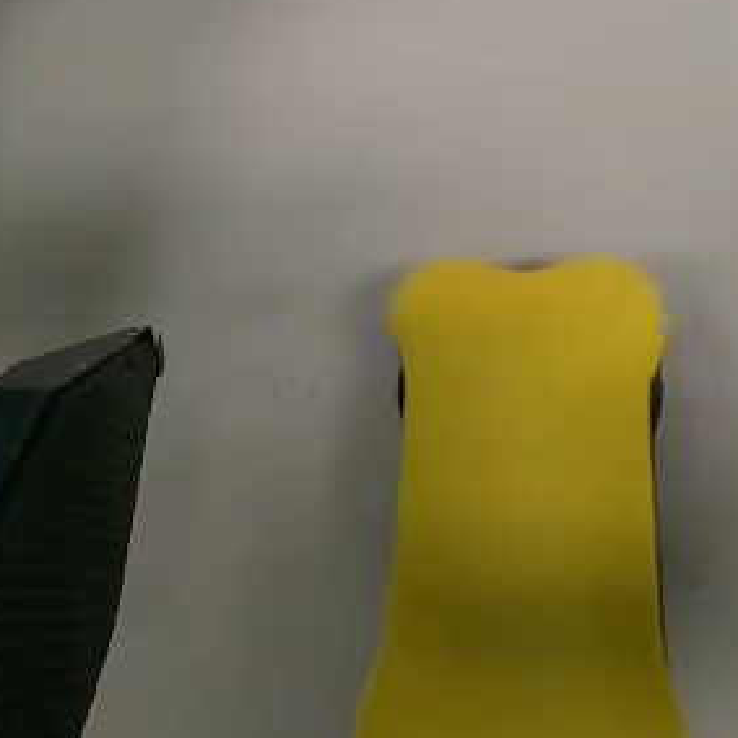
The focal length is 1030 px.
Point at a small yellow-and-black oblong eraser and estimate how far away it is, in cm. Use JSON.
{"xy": [526, 541], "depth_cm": 11.9}
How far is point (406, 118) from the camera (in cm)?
15.0
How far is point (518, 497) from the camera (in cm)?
12.0
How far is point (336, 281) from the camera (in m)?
0.147
